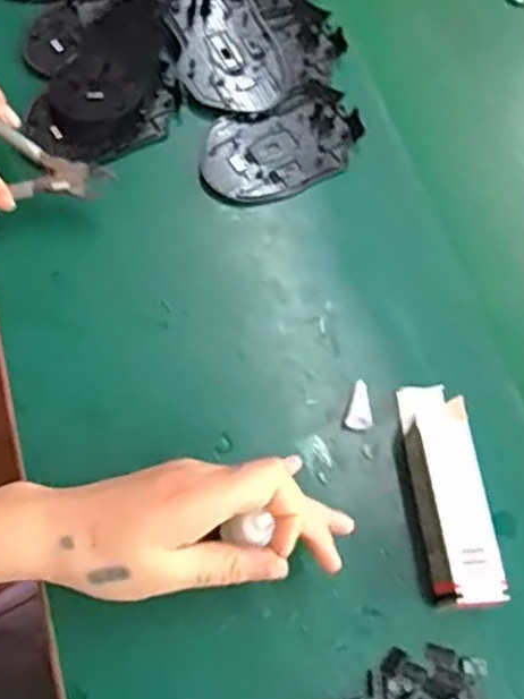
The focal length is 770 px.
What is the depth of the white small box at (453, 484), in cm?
42.1
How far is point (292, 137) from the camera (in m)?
0.523
